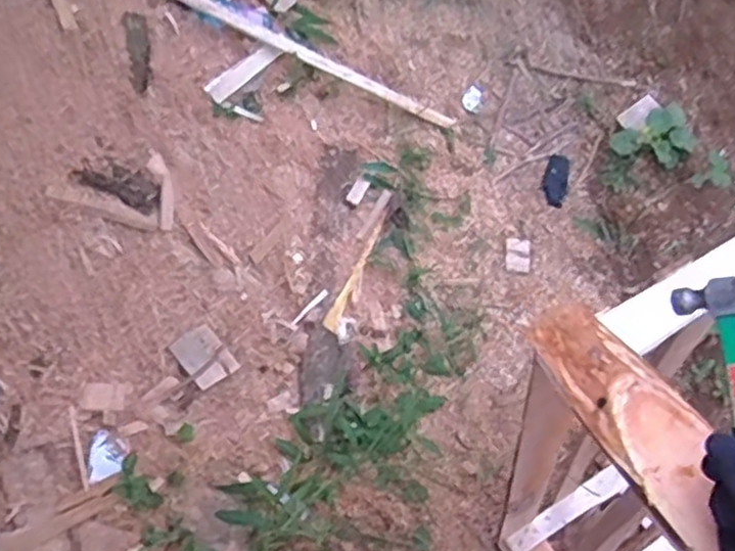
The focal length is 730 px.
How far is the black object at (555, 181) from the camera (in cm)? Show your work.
Edge pixels: (559, 154), (552, 207)
Real span ~ 13.3 cm
Span in the image = sqrt((559 - 552)**2 + (207 - 154)**2) = 53 px
Depth = focal length * real span / span in the image = 730 * 13.3 / 53 = 183.2 cm
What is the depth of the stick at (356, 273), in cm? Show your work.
Edge pixels: (387, 193), (332, 333)
Real span ~ 33.0 cm
Span in the image = sqrt((387 - 332)**2 + (333 - 193)**2) = 150 px
Depth = focal length * real span / span in the image = 730 * 33.0 / 150 = 160.6 cm
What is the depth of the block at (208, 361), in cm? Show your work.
Edge pixels: (185, 332), (221, 380)
Real span ~ 11.3 cm
Span in the image = sqrt((221 - 185)**2 + (380 - 332)**2) = 60 px
Depth = focal length * real span / span in the image = 730 * 11.3 / 60 = 137.5 cm
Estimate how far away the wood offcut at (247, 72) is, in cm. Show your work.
Edge pixels: (211, 99), (273, 48)
Real span ~ 18.3 cm
Span in the image = sqrt((273 - 211)**2 + (99 - 48)**2) = 80 px
Depth = focal length * real span / span in the image = 730 * 18.3 / 80 = 167.0 cm
